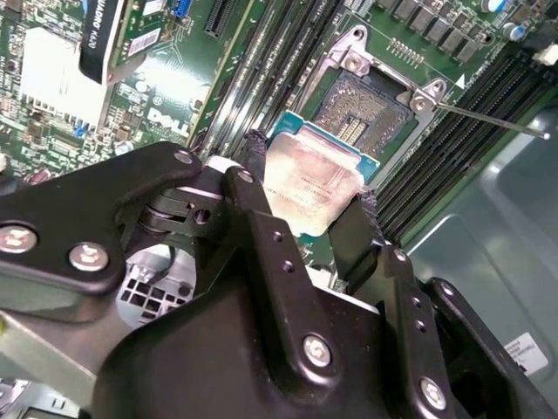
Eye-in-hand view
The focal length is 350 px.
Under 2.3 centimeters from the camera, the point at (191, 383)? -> No.
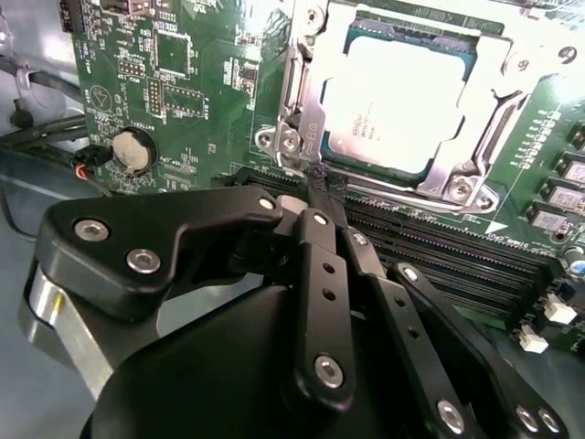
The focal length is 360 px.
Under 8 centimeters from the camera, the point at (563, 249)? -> No.
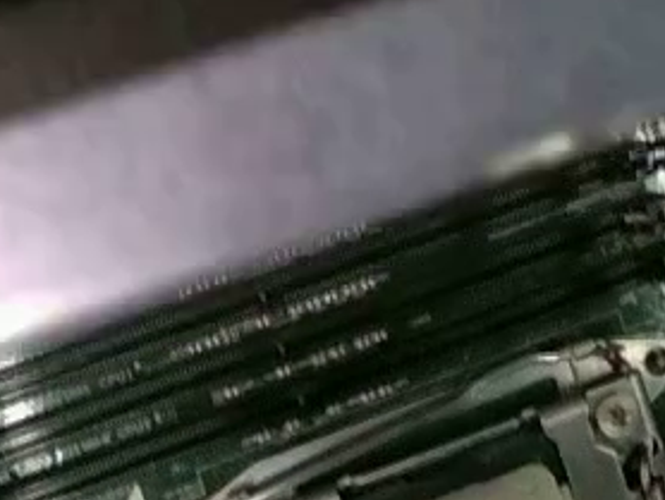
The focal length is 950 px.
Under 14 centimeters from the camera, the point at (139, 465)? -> No.
